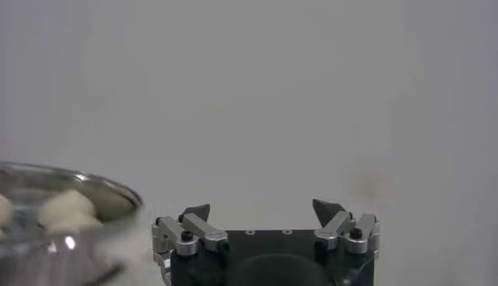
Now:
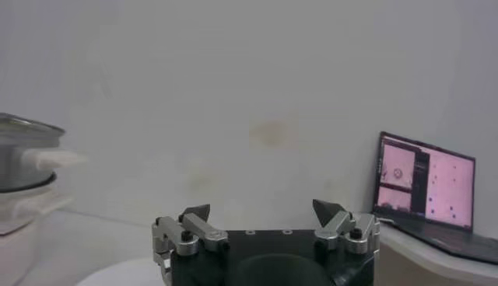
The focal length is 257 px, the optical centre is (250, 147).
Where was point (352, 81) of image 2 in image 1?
[484, 112]
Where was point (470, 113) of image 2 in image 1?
out of view
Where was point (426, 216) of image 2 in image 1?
out of view
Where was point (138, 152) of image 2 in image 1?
[217, 202]
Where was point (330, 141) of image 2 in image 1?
[452, 192]
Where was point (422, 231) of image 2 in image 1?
out of view
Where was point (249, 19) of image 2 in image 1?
[337, 49]
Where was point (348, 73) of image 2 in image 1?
[476, 101]
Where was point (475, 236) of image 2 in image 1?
out of view
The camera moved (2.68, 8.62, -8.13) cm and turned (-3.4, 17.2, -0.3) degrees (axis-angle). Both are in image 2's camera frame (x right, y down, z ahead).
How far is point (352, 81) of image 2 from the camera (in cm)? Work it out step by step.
In image 1: (484, 112)
Lens distortion: small
Without the rotation = (484, 112) rotated by (3.4, -17.2, 0.3) degrees = (372, 105)
Shift in y = 105 - 81 = 24 px
Pixels from centre = 105 - 147 = -42 px
Depth = (focal length * move down - pixels from centre * move ahead) / shift = (257 * 8.62 - (-42) * (-8.13)) / 24 = (2215.34 - 341.46) / 24 = 1873.88 / 24 = 78.1 cm
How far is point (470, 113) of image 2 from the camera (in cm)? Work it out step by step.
In image 1: out of view, so can't triangulate
Depth by eye ~ 88.4 cm
